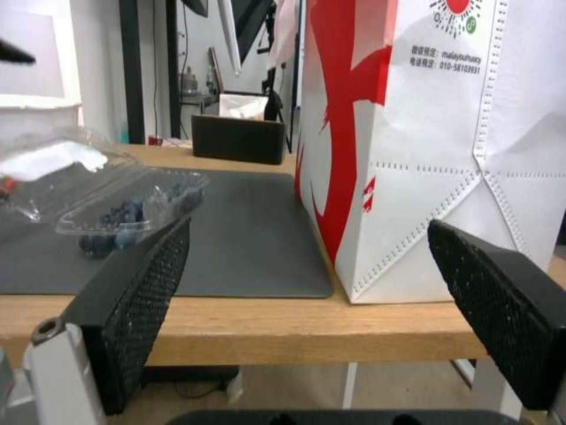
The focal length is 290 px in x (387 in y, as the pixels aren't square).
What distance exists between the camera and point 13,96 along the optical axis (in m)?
0.580

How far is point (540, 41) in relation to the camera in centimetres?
20.6

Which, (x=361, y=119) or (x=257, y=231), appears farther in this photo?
(x=257, y=231)

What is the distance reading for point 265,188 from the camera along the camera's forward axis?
52.8 centimetres

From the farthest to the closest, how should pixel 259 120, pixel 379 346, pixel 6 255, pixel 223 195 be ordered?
pixel 259 120 → pixel 223 195 → pixel 6 255 → pixel 379 346

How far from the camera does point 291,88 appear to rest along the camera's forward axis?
2459mm

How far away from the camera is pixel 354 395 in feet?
3.980

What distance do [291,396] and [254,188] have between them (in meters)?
0.881

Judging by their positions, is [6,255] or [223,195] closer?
[6,255]

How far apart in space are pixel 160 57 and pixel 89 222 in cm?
102.9

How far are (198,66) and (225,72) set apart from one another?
9.49 inches

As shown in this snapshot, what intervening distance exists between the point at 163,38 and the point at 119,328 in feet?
4.493

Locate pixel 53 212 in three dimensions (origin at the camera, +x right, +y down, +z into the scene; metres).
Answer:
(-0.305, -0.003, 0.372)

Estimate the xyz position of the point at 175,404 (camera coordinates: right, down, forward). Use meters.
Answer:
(-0.418, 0.547, 1.098)

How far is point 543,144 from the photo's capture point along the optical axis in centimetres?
22.5

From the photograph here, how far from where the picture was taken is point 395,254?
0.229 meters

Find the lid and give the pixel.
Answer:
[59,160]

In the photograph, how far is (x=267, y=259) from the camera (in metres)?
0.302
